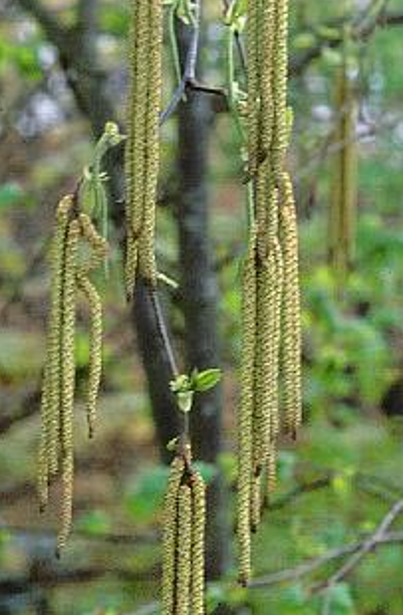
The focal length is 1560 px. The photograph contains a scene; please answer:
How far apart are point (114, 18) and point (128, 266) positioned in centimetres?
230

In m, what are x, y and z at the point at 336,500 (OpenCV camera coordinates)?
(0.26, 0.38, 3.04)

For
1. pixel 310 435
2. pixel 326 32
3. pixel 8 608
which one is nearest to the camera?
pixel 326 32

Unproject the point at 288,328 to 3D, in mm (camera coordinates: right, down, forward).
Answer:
(54, 13, 976)

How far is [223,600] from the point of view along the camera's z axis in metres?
2.13

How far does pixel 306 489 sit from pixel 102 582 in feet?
6.03

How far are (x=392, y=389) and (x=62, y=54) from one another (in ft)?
3.72

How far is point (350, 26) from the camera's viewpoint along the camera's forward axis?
6.91 ft

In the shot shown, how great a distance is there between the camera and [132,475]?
14.7ft

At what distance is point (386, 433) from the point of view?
140 inches

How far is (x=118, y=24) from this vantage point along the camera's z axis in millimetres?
3109

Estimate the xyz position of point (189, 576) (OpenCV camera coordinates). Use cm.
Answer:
(-1, 17, 96)

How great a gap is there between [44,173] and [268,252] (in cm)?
336

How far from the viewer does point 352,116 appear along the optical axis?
2077 millimetres

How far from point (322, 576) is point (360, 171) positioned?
1854mm

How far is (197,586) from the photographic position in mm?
969

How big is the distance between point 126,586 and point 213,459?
168 cm

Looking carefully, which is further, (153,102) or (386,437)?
(386,437)

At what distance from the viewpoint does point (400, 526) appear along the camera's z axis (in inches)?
111

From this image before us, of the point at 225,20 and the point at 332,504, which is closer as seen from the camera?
the point at 225,20

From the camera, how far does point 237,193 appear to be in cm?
538

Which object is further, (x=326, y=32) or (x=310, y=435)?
(x=310, y=435)

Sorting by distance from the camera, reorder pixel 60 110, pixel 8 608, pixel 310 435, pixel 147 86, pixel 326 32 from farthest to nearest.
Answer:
pixel 60 110 > pixel 8 608 > pixel 310 435 > pixel 326 32 > pixel 147 86
